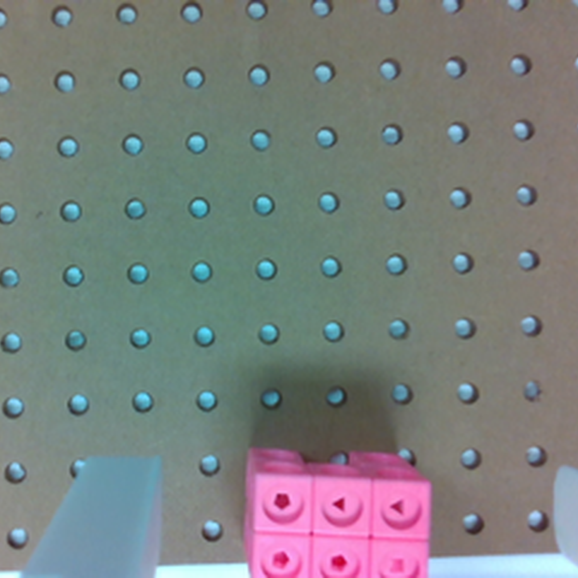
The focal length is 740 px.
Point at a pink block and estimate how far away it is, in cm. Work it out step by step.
Location: (338, 557)
Edge pixels: (311, 557), (369, 557)
Size in the image = 369 - 311 = 58 px
True size: about 1.9 cm
Depth = focal length * true size / size in the image = 740 * 1.9 / 58 = 24.2 cm
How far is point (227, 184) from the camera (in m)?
0.289
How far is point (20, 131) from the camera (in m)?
0.289
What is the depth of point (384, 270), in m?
0.289
